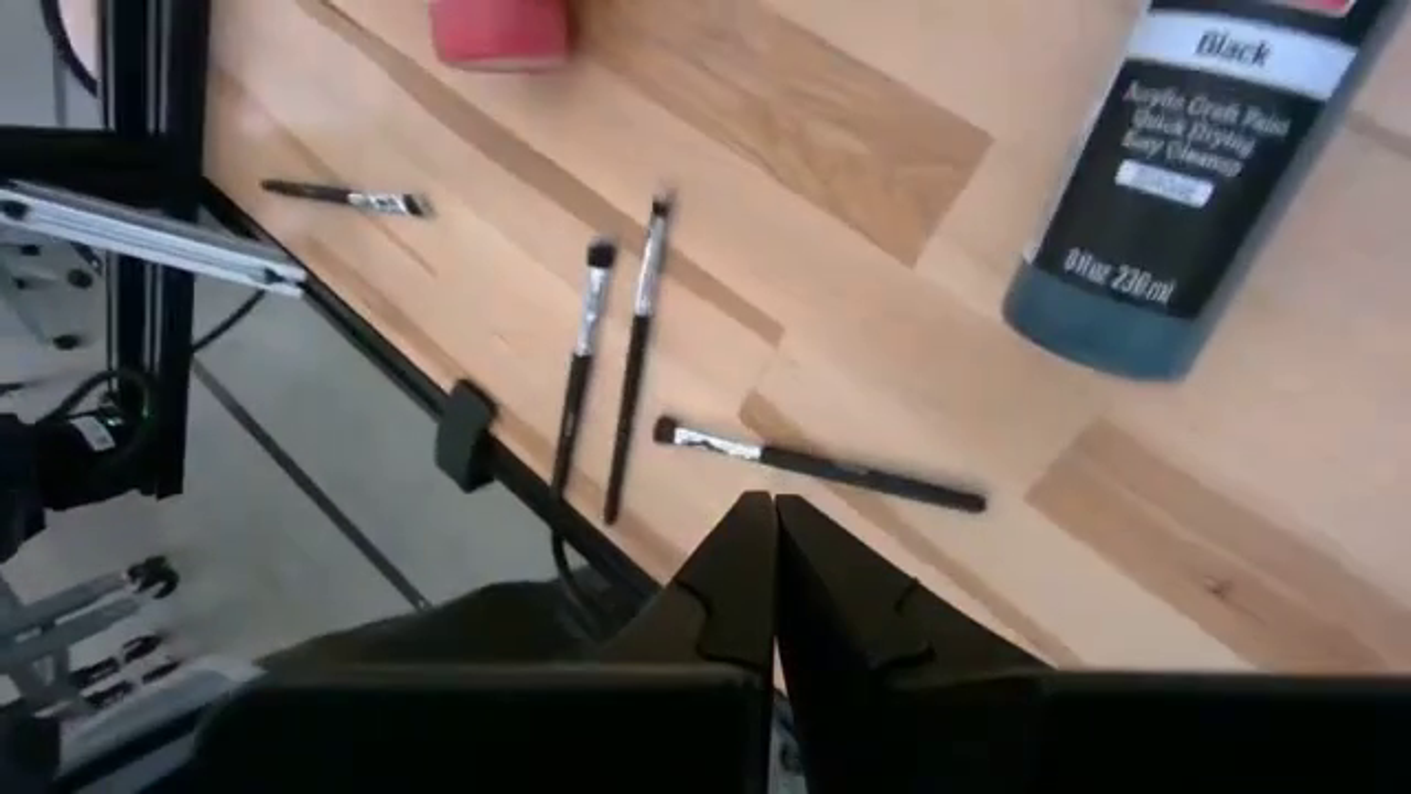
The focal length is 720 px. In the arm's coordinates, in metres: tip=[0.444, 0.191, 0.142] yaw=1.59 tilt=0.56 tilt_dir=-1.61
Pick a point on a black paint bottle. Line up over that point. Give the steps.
Black paint bottle: pixel (1242, 69)
Where the gripper would land: (989, 332)
Gap right in the image ≈ 0.050 m
Gap up in the image ≈ 0.070 m
Image right, in the arm's axes = (cos(yaw), sin(yaw)) = (cos(1.59), sin(1.59)) = (-0.019, 1.000)
Image up, in the arm's axes = (-sin(yaw), cos(yaw)) = (-1.000, -0.019)
Move = gap right × image right + gap up × image up = 0.050 × (-0.019, 1.000) + 0.070 × (-1.000, -0.019) = (-0.071, 0.049) m
Target = tip + move = (0.444, 0.191) + (-0.071, 0.049) = (0.373, 0.240) m
Distance to move = √((-0.071)² + 0.049²) = 0.086 m
Lined up before moving (within 0.02 m)? 0.086 ≥ 0.02, so no
